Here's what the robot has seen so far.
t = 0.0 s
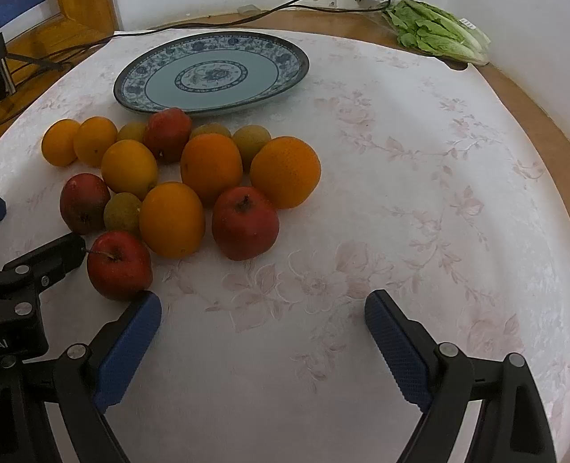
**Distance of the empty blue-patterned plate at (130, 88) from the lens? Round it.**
about 19 centimetres

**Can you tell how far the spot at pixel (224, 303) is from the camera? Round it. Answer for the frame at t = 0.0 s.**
about 12 centimetres

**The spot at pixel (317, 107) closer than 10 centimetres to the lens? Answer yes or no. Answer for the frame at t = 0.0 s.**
no

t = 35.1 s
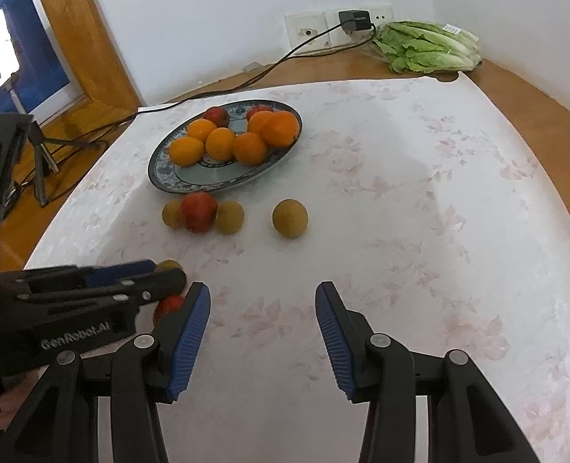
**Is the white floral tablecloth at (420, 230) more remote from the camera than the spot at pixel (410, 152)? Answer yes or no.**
no

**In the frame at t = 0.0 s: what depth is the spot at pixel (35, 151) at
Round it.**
about 16 centimetres

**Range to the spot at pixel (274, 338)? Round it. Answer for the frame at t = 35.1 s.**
about 16 centimetres

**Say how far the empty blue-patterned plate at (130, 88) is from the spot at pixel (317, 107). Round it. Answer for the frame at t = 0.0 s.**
about 17 centimetres

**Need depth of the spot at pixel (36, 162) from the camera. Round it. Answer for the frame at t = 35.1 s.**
about 33 centimetres

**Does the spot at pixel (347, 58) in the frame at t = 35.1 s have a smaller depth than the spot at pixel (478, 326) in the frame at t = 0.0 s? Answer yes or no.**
no

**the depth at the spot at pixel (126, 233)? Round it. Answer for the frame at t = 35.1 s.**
about 24 centimetres

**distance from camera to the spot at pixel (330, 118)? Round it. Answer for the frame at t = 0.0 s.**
about 19 centimetres

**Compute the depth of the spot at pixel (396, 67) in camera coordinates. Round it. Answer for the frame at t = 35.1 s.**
about 37 centimetres

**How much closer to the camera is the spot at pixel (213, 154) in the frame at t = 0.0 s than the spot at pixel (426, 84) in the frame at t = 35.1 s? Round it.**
20 centimetres

